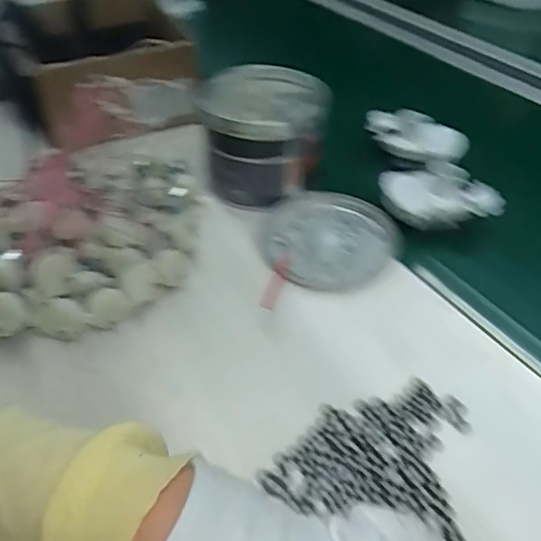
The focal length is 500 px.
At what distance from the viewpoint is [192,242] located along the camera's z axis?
1.616 ft

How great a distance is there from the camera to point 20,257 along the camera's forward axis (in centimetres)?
40.7

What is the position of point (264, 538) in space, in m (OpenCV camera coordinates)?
(-0.002, 0.102, 0.193)

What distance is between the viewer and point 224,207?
52.7cm

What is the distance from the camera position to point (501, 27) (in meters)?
1.128

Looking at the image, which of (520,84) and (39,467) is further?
(520,84)

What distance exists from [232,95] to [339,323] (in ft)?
0.970

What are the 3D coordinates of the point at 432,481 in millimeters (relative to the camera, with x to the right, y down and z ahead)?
(106, 139, 331)

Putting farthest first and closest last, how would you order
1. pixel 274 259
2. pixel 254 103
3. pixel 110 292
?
1. pixel 254 103
2. pixel 274 259
3. pixel 110 292

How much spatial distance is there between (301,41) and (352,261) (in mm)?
708

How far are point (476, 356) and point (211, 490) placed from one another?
0.303 m

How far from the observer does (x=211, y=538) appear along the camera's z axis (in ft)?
0.602

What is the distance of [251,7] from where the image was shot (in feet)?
3.475

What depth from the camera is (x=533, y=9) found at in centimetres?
108.4

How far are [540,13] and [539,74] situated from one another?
1.291ft

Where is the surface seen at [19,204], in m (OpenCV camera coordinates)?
(-0.224, -0.059, 0.449)

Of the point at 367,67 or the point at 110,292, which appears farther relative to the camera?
the point at 367,67

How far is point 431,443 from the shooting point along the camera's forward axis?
13.86 inches

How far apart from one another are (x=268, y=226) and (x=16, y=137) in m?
0.446

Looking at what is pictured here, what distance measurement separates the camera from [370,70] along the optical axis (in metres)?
0.988

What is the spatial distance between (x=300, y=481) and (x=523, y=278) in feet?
2.306

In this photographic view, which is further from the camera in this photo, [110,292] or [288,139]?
[288,139]

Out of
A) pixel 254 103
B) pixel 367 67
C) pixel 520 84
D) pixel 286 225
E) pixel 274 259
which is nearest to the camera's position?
pixel 274 259
